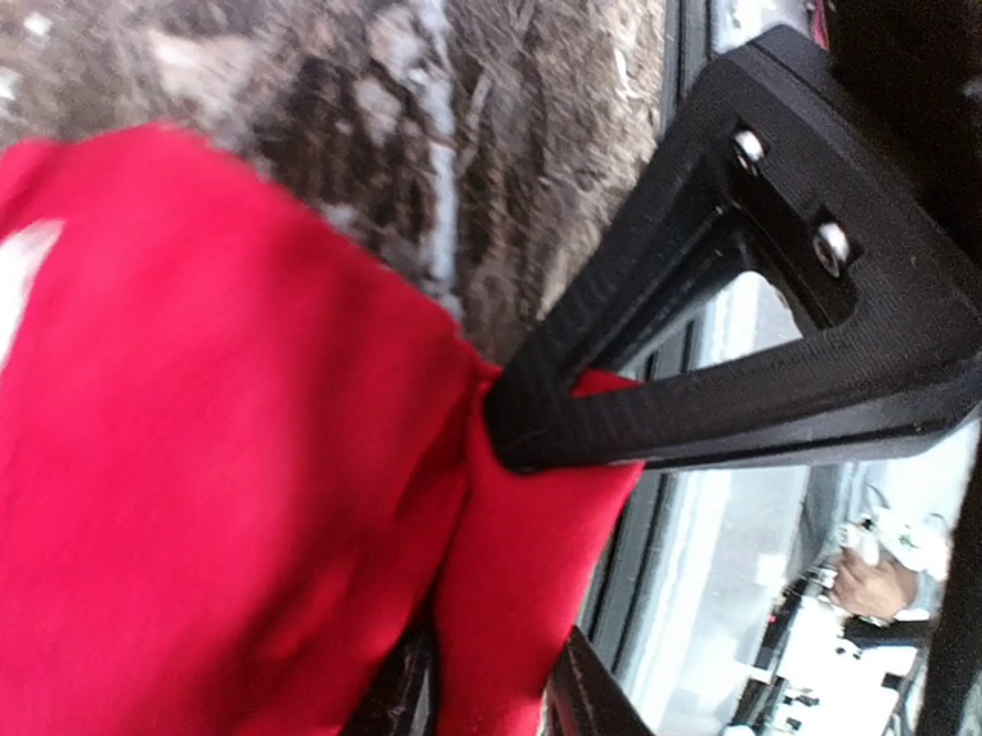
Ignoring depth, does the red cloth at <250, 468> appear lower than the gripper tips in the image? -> no
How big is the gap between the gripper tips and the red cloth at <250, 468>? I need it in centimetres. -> roughly 5.7 centimetres
